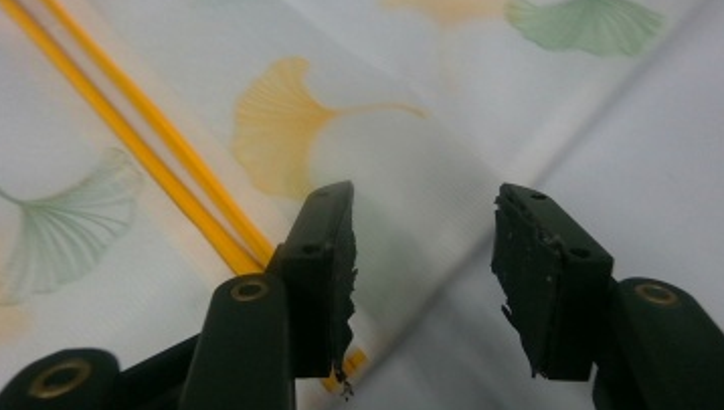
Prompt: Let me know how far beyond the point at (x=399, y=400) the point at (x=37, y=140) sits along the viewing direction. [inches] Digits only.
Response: 1.6

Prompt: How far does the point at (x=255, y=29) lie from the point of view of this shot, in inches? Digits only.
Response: 7.0

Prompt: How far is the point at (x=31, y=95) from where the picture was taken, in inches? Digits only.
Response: 6.7

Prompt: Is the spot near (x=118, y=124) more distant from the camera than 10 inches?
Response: No.

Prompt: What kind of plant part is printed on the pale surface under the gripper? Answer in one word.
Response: Leaves

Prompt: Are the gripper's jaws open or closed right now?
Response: Open

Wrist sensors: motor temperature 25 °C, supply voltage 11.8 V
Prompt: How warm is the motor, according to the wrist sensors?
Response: 25 °C

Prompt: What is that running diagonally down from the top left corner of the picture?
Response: Two thin yellow-orange strips

